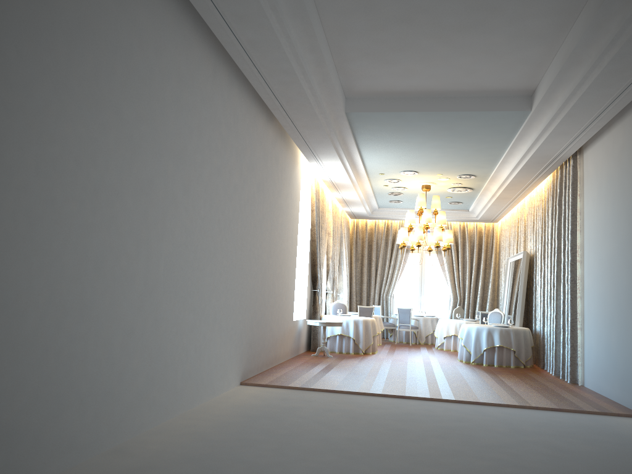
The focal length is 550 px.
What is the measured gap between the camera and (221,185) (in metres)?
6.92

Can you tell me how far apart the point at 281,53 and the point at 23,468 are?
4.80m

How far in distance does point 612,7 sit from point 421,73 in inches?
113

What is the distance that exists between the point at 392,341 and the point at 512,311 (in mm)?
4464

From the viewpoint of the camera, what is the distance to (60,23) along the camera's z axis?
3.71 meters

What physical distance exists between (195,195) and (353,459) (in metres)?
3.24

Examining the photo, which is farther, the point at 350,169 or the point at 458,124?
the point at 350,169

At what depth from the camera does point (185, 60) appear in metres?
5.73

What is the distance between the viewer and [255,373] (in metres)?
8.70

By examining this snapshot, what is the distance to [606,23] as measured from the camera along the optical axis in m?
5.66

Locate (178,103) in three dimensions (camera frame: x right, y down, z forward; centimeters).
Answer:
(-140, -137, 560)

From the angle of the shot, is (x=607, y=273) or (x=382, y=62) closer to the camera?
(x=382, y=62)

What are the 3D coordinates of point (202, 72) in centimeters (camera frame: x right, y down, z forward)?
(-128, -186, 617)

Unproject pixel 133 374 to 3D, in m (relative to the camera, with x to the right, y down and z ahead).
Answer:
(-1.62, 1.22, 4.85)

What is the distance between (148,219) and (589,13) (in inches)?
195

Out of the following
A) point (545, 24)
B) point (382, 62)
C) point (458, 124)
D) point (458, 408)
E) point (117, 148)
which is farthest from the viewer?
point (458, 124)

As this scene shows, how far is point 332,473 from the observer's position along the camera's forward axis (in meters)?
4.19

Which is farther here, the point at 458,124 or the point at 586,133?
the point at 458,124

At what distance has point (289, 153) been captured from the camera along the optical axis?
34.7 feet

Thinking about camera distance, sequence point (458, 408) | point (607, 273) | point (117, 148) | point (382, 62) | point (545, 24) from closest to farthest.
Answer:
point (117, 148) < point (545, 24) < point (458, 408) < point (382, 62) < point (607, 273)

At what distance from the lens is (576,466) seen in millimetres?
4713

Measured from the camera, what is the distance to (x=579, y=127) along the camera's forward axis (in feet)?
27.3

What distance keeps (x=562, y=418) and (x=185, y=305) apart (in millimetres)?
4753
